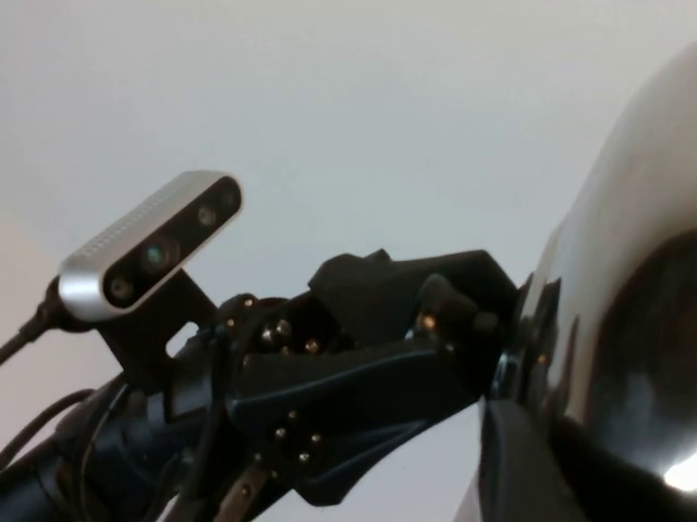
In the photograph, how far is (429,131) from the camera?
0.64 m

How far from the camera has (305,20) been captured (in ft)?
2.04

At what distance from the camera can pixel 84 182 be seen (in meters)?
0.95

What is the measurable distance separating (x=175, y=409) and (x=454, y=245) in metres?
0.55

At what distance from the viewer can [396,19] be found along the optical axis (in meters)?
0.57

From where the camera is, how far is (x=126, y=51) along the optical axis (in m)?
0.77

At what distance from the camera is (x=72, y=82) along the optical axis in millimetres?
848

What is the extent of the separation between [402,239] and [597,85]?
295 millimetres

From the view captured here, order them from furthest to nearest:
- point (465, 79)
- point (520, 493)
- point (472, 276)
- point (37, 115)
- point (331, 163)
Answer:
point (37, 115) > point (331, 163) > point (465, 79) > point (472, 276) > point (520, 493)

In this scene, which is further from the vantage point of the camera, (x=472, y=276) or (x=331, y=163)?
(x=331, y=163)

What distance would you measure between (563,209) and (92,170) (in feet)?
2.14

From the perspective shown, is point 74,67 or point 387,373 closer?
point 387,373

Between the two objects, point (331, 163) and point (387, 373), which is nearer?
point (387, 373)

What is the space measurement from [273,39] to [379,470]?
65.1 centimetres

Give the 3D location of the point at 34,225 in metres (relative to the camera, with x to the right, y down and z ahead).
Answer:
(-0.478, -0.077, 1.021)

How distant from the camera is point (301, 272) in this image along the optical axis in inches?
35.92

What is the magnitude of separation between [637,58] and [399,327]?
385 millimetres

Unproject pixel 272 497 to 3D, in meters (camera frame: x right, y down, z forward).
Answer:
(-0.023, 0.068, 0.204)

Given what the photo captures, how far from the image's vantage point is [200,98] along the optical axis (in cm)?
76.8

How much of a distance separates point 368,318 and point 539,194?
454 millimetres

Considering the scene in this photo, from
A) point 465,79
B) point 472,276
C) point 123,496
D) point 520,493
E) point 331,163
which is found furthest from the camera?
point 331,163

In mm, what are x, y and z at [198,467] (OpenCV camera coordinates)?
(-44, 57, 198)

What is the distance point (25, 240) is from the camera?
41.08 inches
